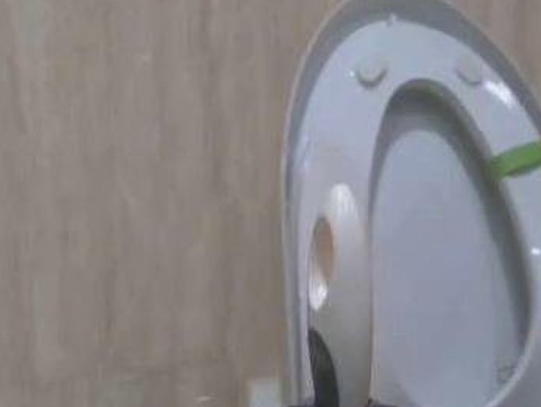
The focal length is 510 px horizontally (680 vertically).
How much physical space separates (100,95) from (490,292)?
0.626 meters

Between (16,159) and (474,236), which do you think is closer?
(474,236)

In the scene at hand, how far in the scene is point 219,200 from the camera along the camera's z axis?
86.4 centimetres

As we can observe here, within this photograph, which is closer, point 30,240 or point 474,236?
point 474,236

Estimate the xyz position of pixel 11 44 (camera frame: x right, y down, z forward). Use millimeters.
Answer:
(-387, -177, 824)

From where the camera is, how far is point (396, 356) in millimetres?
603

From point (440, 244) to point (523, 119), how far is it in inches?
6.31

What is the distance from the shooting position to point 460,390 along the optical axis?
0.614 m

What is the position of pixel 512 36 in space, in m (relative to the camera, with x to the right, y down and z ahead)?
(0.478, -0.249, 0.981)

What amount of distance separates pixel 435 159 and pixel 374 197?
0.321 ft

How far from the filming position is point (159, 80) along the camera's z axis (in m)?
0.856

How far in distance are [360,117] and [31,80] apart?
0.524 meters

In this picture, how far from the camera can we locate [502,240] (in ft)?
2.044

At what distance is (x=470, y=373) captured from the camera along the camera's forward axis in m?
0.619

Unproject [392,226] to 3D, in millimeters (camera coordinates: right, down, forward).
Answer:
(152, 22, 625)

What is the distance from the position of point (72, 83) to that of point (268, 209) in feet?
1.113

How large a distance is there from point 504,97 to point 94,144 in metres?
0.609

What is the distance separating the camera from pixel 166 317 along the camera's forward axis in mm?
837

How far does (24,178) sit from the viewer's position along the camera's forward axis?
2.673ft

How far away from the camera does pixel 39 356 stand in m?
0.801
